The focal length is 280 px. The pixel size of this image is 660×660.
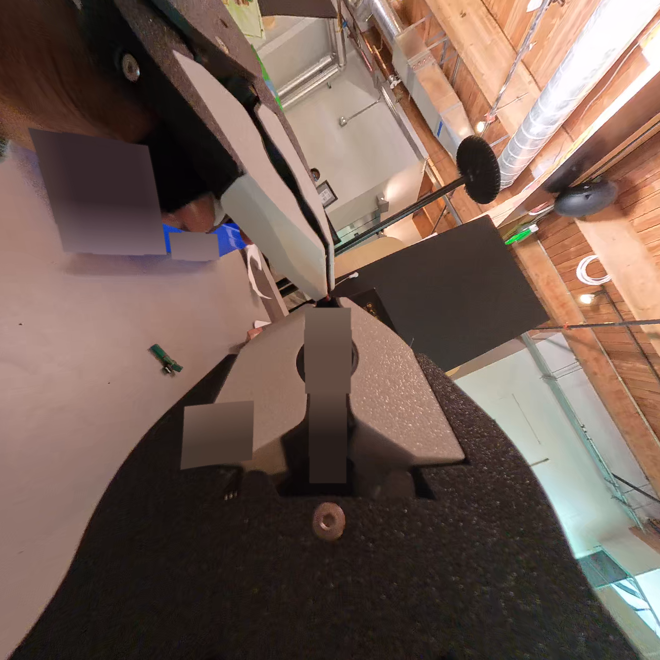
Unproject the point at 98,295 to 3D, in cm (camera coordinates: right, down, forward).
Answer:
(-22.5, -3.4, 26.9)

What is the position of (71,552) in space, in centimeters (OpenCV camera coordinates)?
(-15.7, 13.5, 16.8)

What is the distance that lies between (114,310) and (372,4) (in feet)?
16.83

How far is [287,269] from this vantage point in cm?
10.8

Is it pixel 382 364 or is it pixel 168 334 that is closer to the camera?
pixel 382 364

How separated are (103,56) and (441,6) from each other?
15.139 feet

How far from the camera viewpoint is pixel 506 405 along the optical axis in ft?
14.64

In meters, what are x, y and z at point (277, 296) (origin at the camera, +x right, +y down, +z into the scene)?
(-0.162, -0.105, 0.856)

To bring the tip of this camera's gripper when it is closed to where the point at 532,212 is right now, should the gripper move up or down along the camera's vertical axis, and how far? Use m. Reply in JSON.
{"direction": "up", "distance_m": 1.190}

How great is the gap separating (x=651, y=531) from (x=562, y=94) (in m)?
5.74

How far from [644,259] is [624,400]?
7.055 ft

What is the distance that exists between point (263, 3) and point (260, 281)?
33.25 inches

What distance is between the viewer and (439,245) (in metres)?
0.63

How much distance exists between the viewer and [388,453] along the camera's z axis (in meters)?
0.07

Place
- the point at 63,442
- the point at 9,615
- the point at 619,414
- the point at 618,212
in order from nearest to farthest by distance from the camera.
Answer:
1. the point at 9,615
2. the point at 63,442
3. the point at 618,212
4. the point at 619,414

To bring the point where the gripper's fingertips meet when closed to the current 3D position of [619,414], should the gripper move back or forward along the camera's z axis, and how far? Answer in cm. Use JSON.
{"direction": "forward", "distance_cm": 351.1}

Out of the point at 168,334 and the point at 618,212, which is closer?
the point at 168,334

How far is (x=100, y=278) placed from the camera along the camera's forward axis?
0.28 metres

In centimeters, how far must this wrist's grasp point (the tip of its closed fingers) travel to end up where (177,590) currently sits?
11.5

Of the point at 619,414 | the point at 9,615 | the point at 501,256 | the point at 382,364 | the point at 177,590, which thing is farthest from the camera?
the point at 619,414

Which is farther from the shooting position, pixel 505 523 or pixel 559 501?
pixel 559 501

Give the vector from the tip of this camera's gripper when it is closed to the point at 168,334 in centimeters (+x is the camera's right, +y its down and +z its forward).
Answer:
(-19.4, 1.6, 19.2)

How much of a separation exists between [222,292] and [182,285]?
11.2 cm

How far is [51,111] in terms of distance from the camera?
0.10 m

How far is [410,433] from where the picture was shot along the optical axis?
6.9 centimetres

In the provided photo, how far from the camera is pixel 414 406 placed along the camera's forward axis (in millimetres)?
76

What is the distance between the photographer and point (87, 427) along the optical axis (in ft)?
0.68
